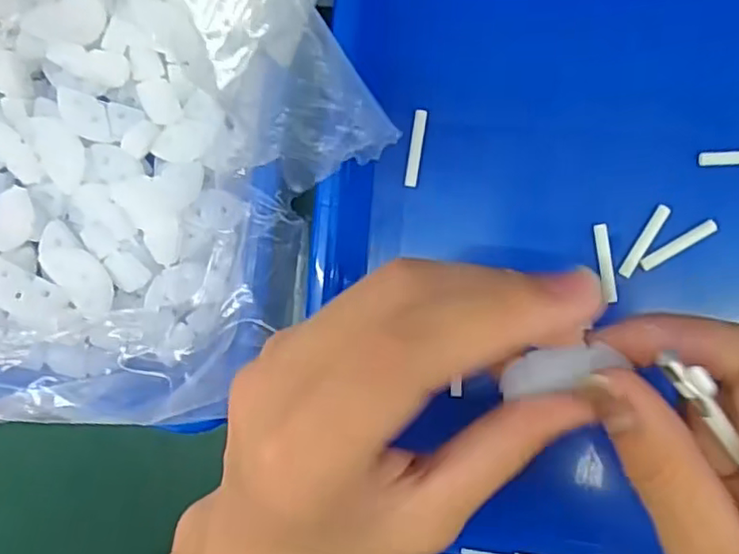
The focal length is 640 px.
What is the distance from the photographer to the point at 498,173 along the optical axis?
282 mm

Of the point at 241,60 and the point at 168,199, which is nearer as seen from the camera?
the point at 241,60

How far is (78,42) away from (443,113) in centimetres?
16.1

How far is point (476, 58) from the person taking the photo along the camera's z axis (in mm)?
280

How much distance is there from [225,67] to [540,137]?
0.15m

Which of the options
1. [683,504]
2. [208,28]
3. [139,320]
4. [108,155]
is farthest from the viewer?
[108,155]

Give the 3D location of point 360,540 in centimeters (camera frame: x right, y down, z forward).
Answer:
(-0.2, 7.4, 17.9)

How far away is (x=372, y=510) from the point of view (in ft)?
0.57

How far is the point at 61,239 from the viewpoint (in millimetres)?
302

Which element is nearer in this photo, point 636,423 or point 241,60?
point 636,423

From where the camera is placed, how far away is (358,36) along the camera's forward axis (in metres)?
0.27

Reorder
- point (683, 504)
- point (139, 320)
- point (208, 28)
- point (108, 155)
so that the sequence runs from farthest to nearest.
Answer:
point (108, 155) → point (139, 320) → point (208, 28) → point (683, 504)

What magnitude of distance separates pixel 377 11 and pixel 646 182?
13.6 centimetres

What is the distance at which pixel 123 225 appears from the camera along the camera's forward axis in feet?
0.96

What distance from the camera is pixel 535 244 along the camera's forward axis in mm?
274

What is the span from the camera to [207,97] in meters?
0.28

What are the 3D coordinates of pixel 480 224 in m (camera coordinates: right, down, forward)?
(0.049, -0.023, 0.279)

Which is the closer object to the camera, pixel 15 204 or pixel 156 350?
pixel 156 350

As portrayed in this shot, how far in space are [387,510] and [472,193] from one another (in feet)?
0.50

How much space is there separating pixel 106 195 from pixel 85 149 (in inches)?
0.91

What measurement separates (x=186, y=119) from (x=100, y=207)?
0.191ft

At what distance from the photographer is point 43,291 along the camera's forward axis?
0.964ft

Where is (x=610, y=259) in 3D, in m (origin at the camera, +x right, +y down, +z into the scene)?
(0.103, -0.008, 0.266)
